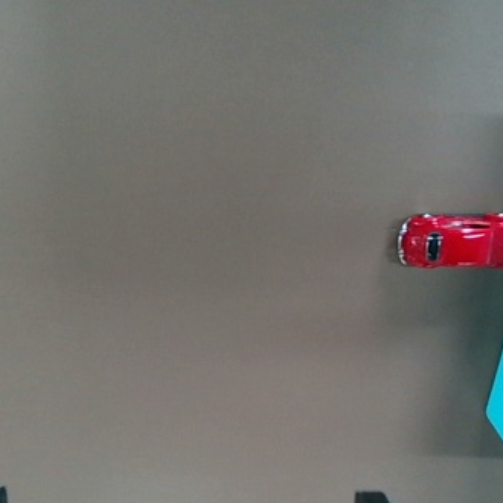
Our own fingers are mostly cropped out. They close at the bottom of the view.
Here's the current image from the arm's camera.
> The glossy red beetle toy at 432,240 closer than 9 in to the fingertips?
No.
